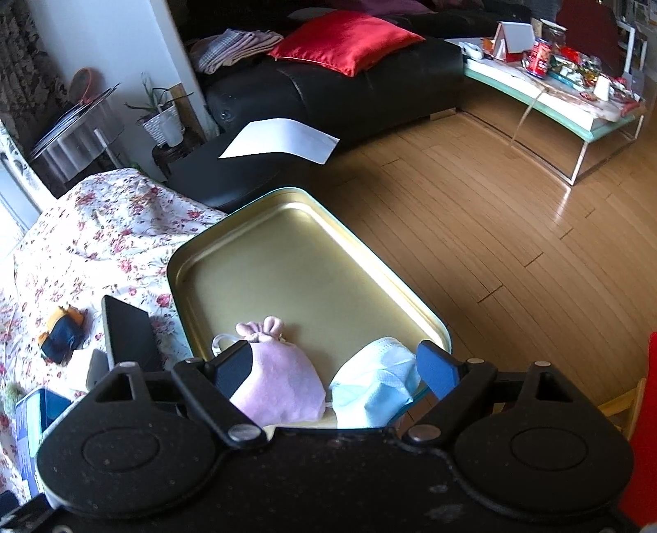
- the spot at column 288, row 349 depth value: 23 cm
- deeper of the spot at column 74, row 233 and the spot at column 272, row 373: the spot at column 74, row 233
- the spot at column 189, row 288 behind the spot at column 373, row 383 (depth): 14 cm
